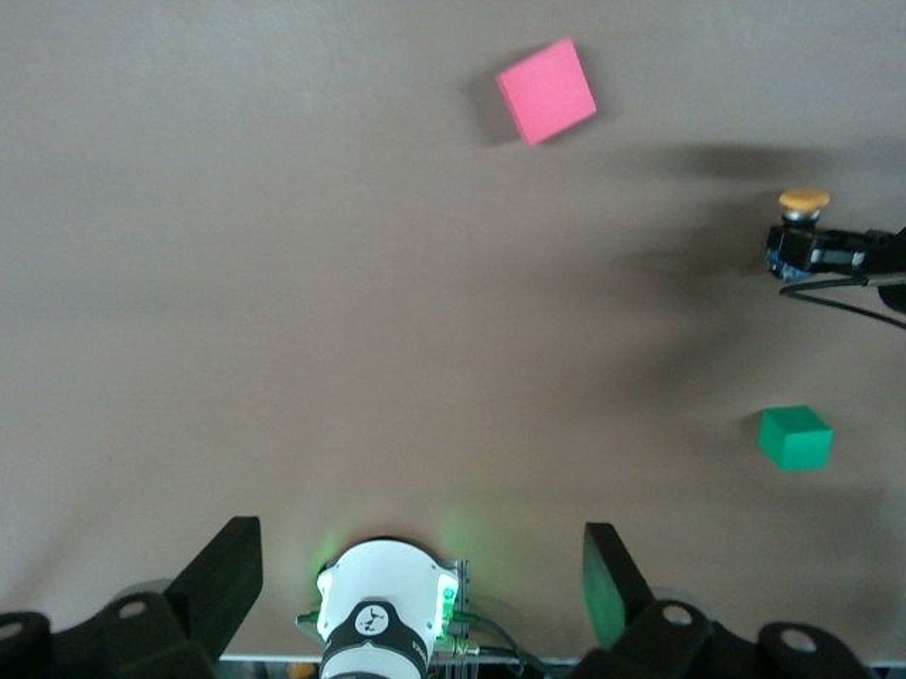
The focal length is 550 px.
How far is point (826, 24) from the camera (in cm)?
45.9
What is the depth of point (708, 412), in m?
0.625
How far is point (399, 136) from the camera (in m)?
0.501
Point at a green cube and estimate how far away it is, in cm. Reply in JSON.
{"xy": [797, 437], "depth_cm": 58.1}
